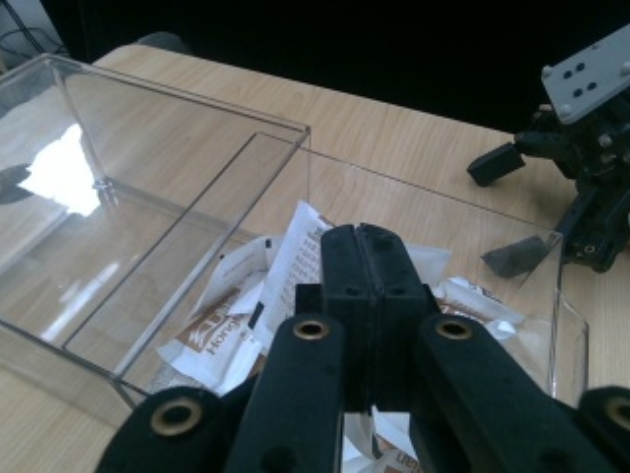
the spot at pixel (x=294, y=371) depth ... 6 cm.
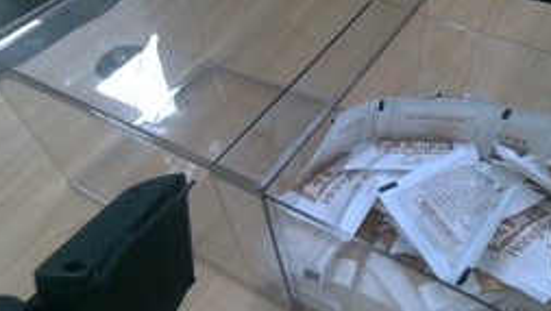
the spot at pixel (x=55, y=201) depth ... 33 cm.
